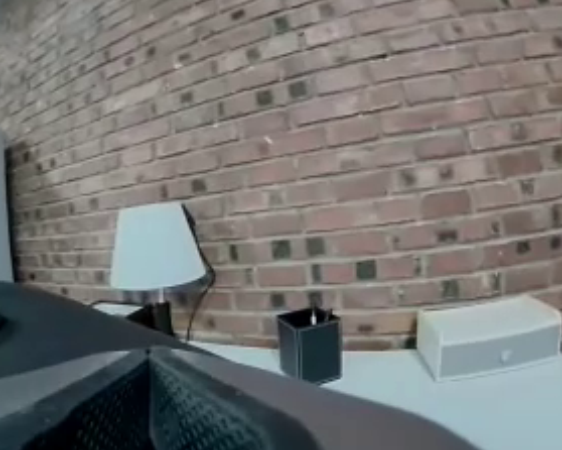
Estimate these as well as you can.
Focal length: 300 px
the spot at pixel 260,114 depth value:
28.2in
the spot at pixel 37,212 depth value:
33.8in
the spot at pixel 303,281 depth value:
28.7in
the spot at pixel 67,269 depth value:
33.4in
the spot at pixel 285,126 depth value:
28.0in
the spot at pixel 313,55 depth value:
27.0in
